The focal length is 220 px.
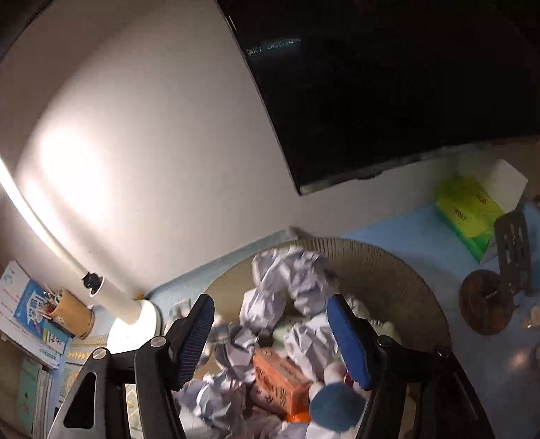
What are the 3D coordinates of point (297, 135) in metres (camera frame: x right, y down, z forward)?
(0.018, -0.056, 0.136)

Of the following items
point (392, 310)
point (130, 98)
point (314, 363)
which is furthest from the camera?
point (130, 98)

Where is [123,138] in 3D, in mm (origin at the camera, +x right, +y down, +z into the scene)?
(-183, -108, 215)

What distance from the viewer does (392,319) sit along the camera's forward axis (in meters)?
0.159

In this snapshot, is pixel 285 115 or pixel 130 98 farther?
pixel 130 98

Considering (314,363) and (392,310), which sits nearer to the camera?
(314,363)

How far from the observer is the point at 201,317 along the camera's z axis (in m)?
0.093

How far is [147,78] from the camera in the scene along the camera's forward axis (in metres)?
0.179

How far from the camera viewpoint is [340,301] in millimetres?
97

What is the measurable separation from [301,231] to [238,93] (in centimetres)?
21.1

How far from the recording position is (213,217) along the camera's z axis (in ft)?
0.972

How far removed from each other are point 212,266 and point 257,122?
9.22 inches

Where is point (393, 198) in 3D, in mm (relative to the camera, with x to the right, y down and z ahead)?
(191, -36, 296)

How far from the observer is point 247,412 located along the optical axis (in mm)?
135

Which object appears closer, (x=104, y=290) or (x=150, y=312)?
(x=104, y=290)

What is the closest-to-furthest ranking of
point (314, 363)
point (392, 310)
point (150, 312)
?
point (314, 363) → point (392, 310) → point (150, 312)

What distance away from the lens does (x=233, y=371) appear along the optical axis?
0.171m

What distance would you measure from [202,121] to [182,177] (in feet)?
0.254

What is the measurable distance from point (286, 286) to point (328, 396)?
0.117 m

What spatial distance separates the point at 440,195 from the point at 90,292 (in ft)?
1.991

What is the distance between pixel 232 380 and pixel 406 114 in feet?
0.885

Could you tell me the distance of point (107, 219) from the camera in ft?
0.907

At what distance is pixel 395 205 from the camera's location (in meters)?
0.304
